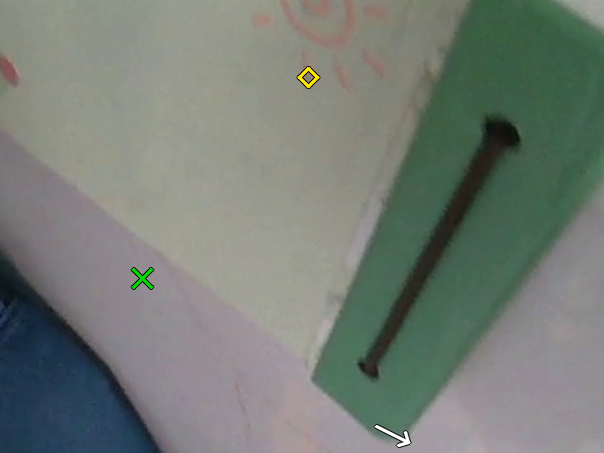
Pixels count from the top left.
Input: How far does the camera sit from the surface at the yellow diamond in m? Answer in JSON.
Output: {"answer_m": 0.110}
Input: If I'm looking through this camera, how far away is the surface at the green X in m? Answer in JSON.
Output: {"answer_m": 0.206}
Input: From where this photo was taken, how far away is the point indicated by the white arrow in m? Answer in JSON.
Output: {"answer_m": 0.168}
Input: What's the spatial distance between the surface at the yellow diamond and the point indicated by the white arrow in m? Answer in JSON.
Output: {"answer_m": 0.094}
